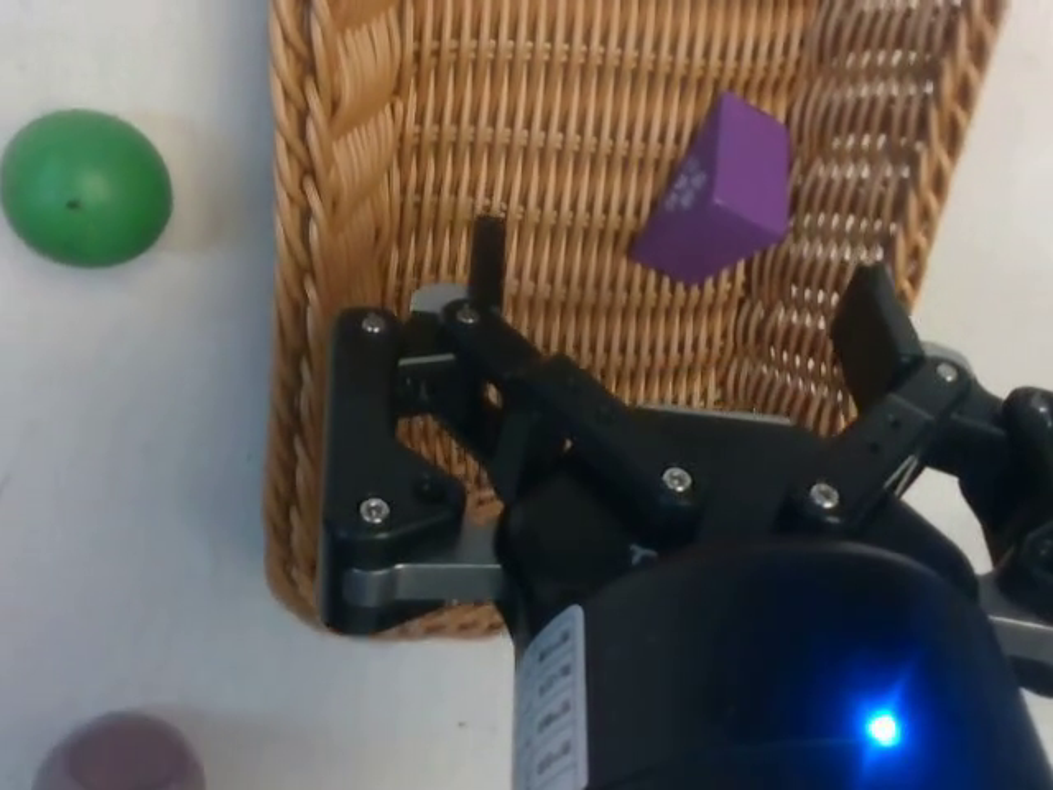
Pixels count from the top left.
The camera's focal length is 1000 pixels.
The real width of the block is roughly 0.040 m.
